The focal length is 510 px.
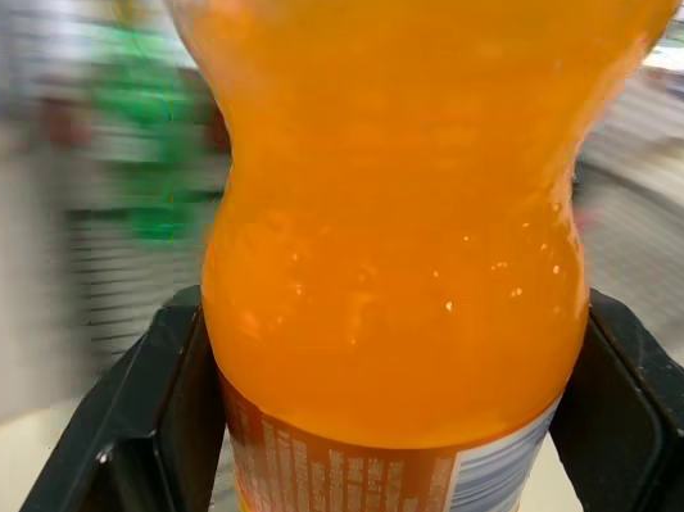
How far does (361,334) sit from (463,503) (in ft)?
0.102

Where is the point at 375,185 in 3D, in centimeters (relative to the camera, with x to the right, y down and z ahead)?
(0.4, -0.8, 5.7)

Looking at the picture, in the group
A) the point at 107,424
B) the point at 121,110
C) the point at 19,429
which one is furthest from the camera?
the point at 121,110

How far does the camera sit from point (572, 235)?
0.224ft

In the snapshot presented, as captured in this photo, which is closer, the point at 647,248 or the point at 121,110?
the point at 121,110

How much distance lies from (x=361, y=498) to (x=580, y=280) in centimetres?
4.2

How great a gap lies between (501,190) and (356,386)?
0.029 meters

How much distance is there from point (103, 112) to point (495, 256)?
11.02 inches

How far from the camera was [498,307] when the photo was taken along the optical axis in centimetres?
6.1

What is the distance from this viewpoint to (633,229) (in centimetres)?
43.1

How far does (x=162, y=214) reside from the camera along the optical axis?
0.333m

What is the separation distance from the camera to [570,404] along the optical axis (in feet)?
0.258

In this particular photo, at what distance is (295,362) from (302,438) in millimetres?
11

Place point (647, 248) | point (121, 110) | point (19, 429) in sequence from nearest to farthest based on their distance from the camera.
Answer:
point (19, 429), point (121, 110), point (647, 248)

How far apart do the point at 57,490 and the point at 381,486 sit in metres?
0.039

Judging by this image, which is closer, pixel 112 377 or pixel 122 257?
pixel 112 377

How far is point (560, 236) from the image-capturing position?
2.57 inches

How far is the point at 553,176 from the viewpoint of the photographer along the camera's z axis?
0.202ft

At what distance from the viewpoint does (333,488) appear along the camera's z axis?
0.067 meters

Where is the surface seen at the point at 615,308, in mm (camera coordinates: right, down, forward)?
(41, 8, 77)

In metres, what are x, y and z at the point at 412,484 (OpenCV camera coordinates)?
(0.009, 0.030, 0.065)

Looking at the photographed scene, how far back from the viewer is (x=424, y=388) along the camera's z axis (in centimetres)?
6.0

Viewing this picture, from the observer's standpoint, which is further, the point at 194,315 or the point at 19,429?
the point at 19,429
